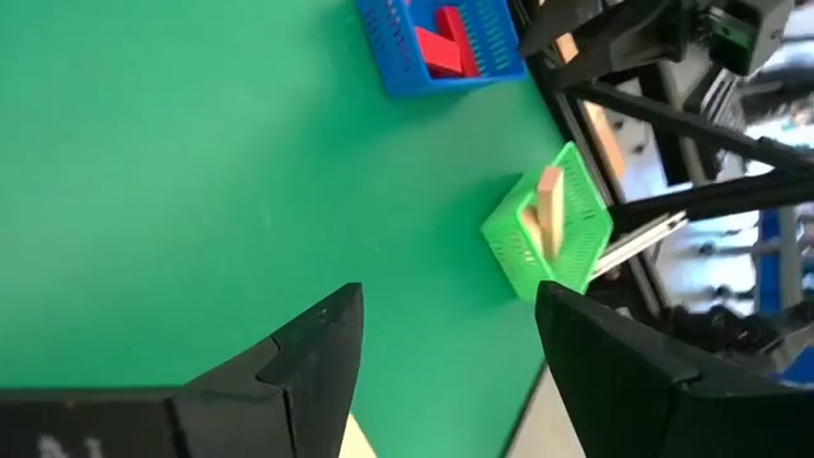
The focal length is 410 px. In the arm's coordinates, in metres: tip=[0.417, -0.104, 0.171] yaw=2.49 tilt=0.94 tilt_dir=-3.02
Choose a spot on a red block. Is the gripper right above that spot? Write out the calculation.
Red block: at (450, 23)
Where the gripper would land: (216, 321)
Gap right in the picture: about 0.171 m
Gap up in the picture: about 0.279 m
Picture right, in the arm's axes = (cos(yaw), sin(yaw)) = (cos(2.49), sin(2.49)) = (-0.795, 0.606)
Picture up, in the arm's axes = (-sin(yaw), cos(yaw)) = (-0.606, -0.795)
Move = gap right * picture right + gap up * picture up = 0.171 * (-0.795, 0.606) + 0.279 * (-0.606, -0.795) = (-0.305, -0.118) m
Goal = tip + move = (0.417, -0.104) + (-0.305, -0.118) = (0.112, -0.222) m
Length of the move = sqrt((-0.305)^2 + (-0.118)^2) = 0.327 m
Lined up (within 0.02 m)? 0.327 >= 0.02, so no
